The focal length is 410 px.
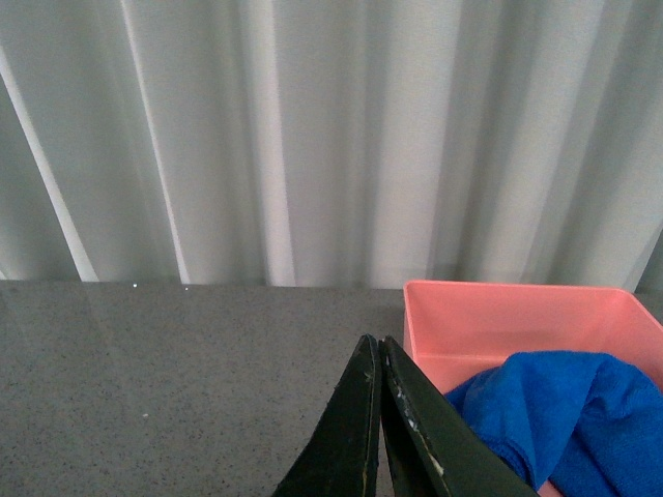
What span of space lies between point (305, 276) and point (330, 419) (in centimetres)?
57.3

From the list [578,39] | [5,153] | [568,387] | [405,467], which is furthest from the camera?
[5,153]

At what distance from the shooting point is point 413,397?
7.6cm

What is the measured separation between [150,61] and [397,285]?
0.449m

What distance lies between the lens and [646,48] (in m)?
0.477

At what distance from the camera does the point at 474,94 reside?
0.518 m

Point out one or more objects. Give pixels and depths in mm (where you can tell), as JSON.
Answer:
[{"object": "blue towel", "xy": [564, 413], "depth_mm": 358}, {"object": "salmon-pink bin", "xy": [486, 316]}]

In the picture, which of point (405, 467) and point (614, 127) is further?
point (614, 127)

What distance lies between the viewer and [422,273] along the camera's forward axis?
2.060 ft

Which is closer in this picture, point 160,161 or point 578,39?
point 578,39

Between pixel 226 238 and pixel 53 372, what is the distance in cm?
28.2

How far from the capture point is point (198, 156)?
55.5cm

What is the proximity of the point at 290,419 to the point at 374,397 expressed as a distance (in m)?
0.382

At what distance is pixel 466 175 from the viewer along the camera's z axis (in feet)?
1.907

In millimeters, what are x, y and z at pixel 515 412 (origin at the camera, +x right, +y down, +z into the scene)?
(151, 131, 338)

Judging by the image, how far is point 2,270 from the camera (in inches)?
25.87

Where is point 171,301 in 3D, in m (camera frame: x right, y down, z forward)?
(-0.239, 0.072, 0.612)

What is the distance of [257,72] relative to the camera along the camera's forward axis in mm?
490
